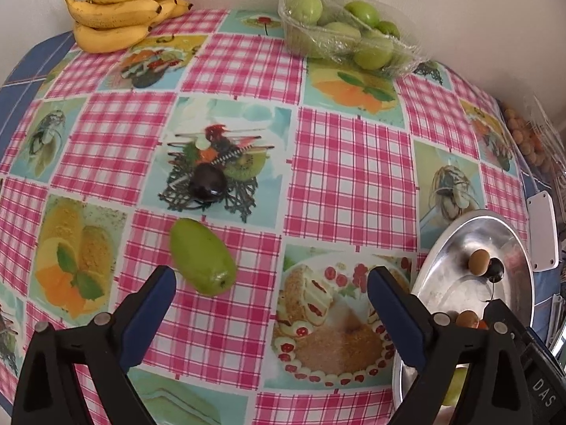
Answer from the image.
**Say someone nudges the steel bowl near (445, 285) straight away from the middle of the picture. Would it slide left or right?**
right

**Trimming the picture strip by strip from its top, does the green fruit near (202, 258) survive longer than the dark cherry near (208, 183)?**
yes

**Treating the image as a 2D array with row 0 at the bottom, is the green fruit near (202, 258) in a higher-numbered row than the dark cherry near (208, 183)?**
no

